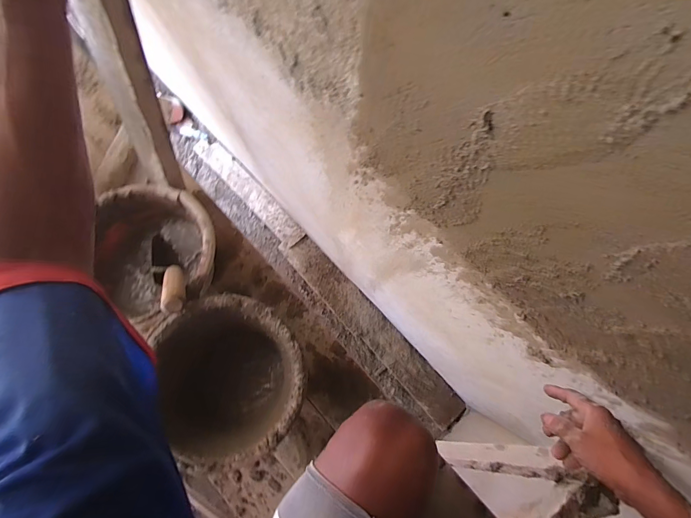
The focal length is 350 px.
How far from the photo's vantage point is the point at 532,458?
0.80 metres

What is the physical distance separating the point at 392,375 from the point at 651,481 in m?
2.31

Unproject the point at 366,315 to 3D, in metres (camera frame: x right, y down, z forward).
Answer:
(0.150, 0.417, 2.544)

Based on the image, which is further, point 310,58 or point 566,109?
point 310,58

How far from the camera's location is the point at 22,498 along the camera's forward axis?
0.17m

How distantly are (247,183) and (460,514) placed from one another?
8.537 ft

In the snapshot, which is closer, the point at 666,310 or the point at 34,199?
the point at 34,199

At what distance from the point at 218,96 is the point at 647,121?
1.72 metres

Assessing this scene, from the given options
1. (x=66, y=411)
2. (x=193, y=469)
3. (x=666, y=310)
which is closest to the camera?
(x=66, y=411)

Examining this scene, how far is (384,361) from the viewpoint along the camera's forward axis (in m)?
2.54

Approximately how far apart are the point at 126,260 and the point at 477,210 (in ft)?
2.17

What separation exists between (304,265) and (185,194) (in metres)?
2.14

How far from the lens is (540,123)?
35.2 cm

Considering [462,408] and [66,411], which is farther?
[462,408]

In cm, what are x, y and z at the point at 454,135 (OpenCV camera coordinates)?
(15.0, -17.1, 48.1)

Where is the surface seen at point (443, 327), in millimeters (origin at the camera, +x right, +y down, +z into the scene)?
(389, 275, 1385)

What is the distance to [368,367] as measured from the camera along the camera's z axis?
264.3cm

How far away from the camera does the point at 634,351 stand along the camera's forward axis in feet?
1.64

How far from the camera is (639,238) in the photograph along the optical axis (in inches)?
14.24

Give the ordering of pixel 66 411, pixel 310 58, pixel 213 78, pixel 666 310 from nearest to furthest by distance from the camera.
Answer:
pixel 66 411 → pixel 666 310 → pixel 310 58 → pixel 213 78

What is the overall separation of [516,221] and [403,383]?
220.9 cm

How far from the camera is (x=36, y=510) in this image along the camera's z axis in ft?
0.53

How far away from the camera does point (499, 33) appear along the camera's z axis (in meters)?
0.32
